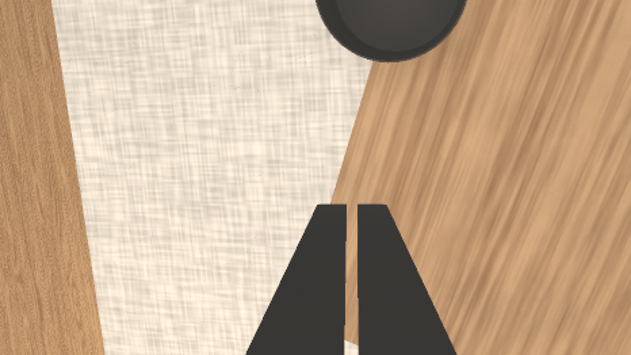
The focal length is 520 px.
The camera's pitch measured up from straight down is 22 degrees.
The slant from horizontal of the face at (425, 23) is 0 degrees.
